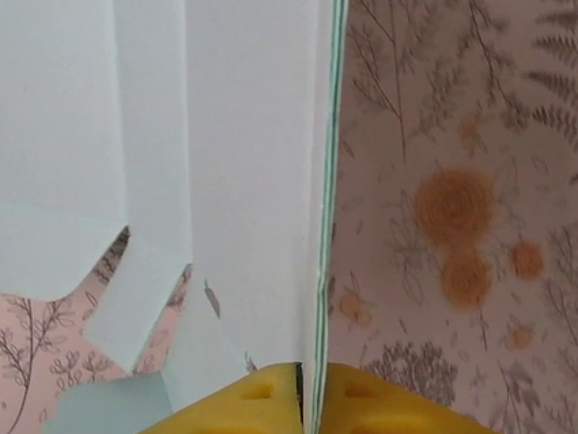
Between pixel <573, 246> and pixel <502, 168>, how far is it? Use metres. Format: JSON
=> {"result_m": 0.066}
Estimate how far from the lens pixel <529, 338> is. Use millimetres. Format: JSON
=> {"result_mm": 311}
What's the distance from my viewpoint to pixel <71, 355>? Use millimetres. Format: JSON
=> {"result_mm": 273}
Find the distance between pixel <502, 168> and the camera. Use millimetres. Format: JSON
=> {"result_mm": 293}
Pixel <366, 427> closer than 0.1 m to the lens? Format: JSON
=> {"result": true}
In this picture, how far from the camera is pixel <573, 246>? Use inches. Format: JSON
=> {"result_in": 12.1}
